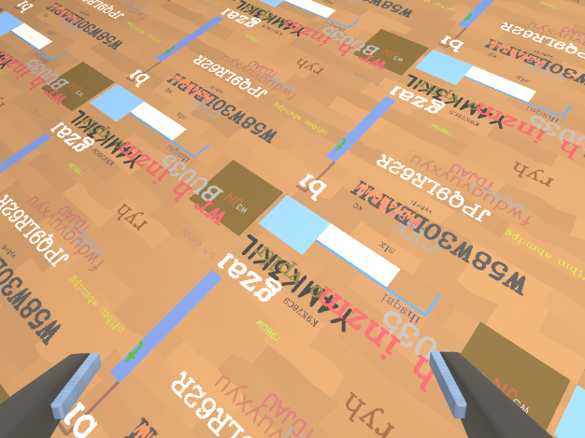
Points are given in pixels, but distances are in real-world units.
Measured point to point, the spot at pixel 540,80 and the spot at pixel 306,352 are 10.7 in apart.
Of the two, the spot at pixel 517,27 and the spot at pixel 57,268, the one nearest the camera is the spot at pixel 57,268.
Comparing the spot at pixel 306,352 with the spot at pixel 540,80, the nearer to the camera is the spot at pixel 306,352.
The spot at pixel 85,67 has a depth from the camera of 14.2 in.
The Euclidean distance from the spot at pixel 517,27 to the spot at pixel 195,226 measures 12.5 in.
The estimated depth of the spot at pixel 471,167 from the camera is 10.9 in.
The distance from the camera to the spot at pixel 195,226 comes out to 10.4 in.
